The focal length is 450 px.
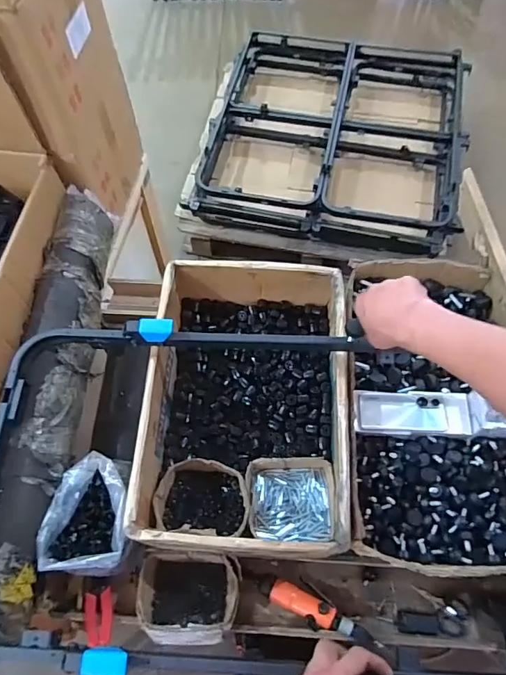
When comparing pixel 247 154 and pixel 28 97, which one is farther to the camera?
pixel 247 154

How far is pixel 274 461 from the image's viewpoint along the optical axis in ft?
2.62

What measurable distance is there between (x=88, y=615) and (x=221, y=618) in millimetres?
236

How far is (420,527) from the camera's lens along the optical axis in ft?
2.45

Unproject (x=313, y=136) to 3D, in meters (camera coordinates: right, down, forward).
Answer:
(0.270, -0.893, 2.121)

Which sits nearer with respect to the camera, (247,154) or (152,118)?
(247,154)

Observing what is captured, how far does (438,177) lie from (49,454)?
194.6 centimetres

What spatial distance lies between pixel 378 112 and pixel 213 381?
6.387ft

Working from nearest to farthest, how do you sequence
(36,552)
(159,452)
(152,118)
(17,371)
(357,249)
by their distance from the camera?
(36,552) → (17,371) → (159,452) → (357,249) → (152,118)

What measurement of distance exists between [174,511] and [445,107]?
228.9 centimetres

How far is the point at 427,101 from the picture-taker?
2.30 metres

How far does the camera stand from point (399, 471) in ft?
2.58

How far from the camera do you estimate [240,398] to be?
901 mm

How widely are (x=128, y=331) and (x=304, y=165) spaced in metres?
1.61

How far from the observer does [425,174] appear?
2036 mm

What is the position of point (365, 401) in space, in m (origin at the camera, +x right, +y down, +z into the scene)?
(0.215, 0.126, 0.845)

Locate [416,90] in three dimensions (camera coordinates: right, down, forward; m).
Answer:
(0.808, -1.203, 2.352)

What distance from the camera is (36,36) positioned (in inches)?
30.77

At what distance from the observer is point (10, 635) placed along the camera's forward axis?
23.72 inches

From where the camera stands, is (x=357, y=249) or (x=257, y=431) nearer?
(x=257, y=431)

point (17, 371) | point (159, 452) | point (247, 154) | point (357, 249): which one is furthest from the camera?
point (247, 154)

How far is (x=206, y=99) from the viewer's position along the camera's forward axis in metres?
2.57

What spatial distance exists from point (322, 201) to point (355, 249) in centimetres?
22.4
